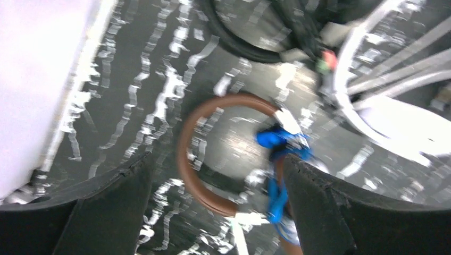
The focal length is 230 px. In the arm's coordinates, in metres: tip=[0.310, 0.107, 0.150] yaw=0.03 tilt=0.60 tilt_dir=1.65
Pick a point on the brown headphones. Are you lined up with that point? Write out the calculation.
Brown headphones: pixel (183, 154)
Where the gripper would land if lowered straight down: (223, 114)
Gap right in the image ~ -0.044 m
Gap up in the image ~ -0.041 m
Image right, in the arm's axes = (cos(yaw), sin(yaw)) = (cos(0.03), sin(0.03)) = (1.000, 0.030)
Image up, in the arm's axes = (-sin(yaw), cos(yaw)) = (-0.030, 1.000)
Move = gap right * image right + gap up * image up = -0.044 * (1.000, 0.030) + (-0.041) * (-0.030, 1.000) = (-0.043, -0.042) m
Target = tip + move = (0.310, 0.107) + (-0.043, -0.042) = (0.267, 0.065) m
Length of the move = sqrt((-0.043)**2 + (-0.042)**2) = 0.060 m
Lined up (within 0.02 m)? 0.060 >= 0.02, so no
